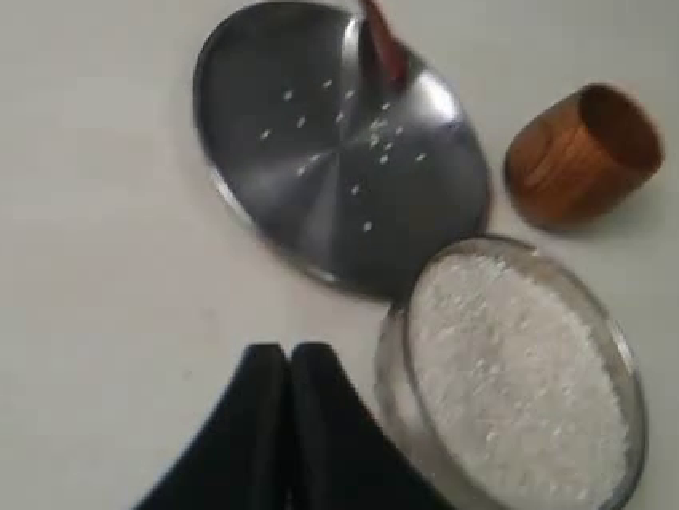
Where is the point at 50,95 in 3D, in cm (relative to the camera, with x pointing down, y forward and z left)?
(-8.3, 39.6, 15.1)

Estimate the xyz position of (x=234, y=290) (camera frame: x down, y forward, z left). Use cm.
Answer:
(1.8, 39.9, 5.4)

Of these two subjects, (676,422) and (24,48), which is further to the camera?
(676,422)

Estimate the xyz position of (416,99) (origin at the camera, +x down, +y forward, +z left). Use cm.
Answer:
(-10.3, 52.2, -5.1)

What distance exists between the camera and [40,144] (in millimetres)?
381

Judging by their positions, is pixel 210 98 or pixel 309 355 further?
pixel 210 98

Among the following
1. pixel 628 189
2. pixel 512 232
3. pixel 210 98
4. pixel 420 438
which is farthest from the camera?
pixel 512 232

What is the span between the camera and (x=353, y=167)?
0.48m

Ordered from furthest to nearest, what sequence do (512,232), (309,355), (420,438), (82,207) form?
1. (512,232)
2. (82,207)
3. (420,438)
4. (309,355)

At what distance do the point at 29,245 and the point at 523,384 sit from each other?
245 mm

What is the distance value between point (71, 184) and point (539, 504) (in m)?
0.26

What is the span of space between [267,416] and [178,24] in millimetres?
410

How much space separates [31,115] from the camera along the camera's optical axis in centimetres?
38.6

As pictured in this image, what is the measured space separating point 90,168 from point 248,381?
31.4 cm

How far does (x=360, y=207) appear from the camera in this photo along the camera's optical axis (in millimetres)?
463

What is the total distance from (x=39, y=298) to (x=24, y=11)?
0.556ft

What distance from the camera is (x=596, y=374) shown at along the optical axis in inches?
16.55

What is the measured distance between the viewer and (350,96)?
0.50 meters

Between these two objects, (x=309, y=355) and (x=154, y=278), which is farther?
(x=154, y=278)

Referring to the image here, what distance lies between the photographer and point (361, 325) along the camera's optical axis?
429mm

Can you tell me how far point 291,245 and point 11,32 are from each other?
0.614 feet

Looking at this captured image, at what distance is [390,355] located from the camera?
36.8cm

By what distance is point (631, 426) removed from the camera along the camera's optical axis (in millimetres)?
405
